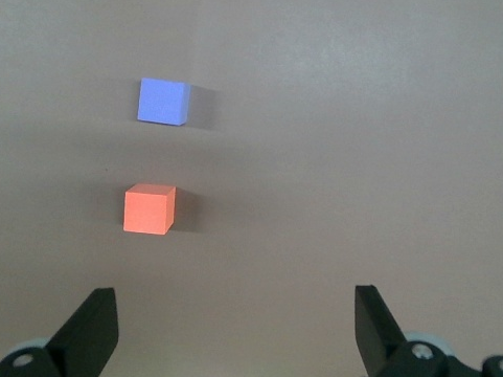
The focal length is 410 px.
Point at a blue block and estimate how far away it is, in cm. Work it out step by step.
Location: (163, 97)
Edges: (139, 99), (187, 104)
Size in pixels = sqrt((187 - 139)^2 + (104 - 99)^2) = 48 px
True size ≈ 6.9 cm
Depth = focal length * true size / size in pixels = 410 * 6.9 / 48 = 58.9 cm
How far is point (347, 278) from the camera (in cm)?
67.0
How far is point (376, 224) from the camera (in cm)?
65.6
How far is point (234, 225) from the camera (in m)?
0.66
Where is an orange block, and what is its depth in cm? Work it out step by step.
Location: (150, 202)
Edges: (125, 206), (174, 211)
Size in pixels = sqrt((174 - 125)^2 + (211 - 206)^2) = 49 px
True size ≈ 7.2 cm
Depth = focal length * true size / size in pixels = 410 * 7.2 / 49 = 60.2 cm
